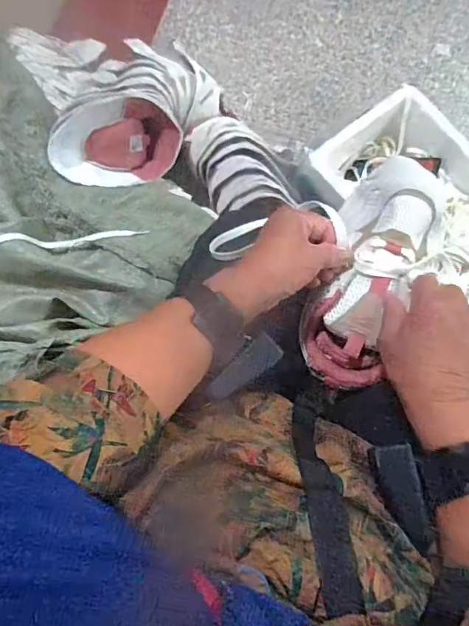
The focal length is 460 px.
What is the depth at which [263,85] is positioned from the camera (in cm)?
101.8

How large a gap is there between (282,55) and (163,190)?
1.643 feet

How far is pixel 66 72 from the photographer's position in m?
0.876

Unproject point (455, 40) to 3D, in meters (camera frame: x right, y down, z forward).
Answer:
(0.518, -0.637, 1.074)

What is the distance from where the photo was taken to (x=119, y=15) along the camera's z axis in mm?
1051

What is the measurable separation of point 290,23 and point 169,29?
0.283 m

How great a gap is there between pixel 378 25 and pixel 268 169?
561mm

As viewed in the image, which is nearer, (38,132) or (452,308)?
(452,308)

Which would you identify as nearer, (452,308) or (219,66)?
(452,308)

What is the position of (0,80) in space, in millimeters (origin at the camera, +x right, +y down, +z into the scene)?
(-416, -412, 814)

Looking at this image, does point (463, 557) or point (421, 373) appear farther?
point (421, 373)

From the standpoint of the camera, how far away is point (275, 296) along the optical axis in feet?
1.241

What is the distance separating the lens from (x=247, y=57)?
103.4 centimetres

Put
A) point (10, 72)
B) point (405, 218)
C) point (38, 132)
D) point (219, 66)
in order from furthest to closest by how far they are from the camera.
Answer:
point (219, 66) → point (10, 72) → point (38, 132) → point (405, 218)

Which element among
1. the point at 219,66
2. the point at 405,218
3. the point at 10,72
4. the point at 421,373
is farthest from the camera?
the point at 219,66

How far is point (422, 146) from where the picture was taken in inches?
34.04

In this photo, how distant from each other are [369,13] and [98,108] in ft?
2.485

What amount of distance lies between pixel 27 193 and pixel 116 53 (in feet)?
1.837

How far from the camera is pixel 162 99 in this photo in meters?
0.834

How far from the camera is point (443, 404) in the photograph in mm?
354

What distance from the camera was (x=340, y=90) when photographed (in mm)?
1023

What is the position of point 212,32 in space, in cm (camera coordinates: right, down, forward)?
(-5.1, -64.0, 104.8)

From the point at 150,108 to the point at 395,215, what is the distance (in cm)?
50.5
